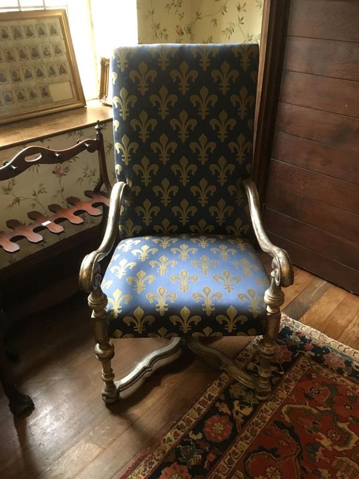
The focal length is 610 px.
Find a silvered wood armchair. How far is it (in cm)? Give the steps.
Location: (185, 211)
Edge pixels: (180, 348), (185, 46)
Size in pixels = √((185 − 180)² + (348 − 46)²) = 302 px
True size ≈ 112.9 cm
Depth = focal length × true size ÷ size in pixels = 610 × 112.9 ÷ 302 = 228.0 cm
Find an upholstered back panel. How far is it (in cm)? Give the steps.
Location: (183, 135)
Edge pixels: (182, 232), (185, 45)
Size in pixels = √((185 − 182)² + (232 − 45)²) = 187 px
True size ≈ 71.1 cm
Depth = focal length × true size ÷ size in pixels = 610 × 71.1 ÷ 187 = 231.9 cm
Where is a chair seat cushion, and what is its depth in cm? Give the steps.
Location: (185, 287)
Edge pixels: (102, 287), (267, 286)
Size in pixels = √((267 − 102)² + (287 − 286)²) = 165 px
True size ≈ 58.3 cm
Depth = focal length × true size ÷ size in pixels = 610 × 58.3 ÷ 165 = 215.5 cm
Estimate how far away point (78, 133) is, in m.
2.71
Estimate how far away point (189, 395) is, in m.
2.40
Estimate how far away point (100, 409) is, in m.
2.35
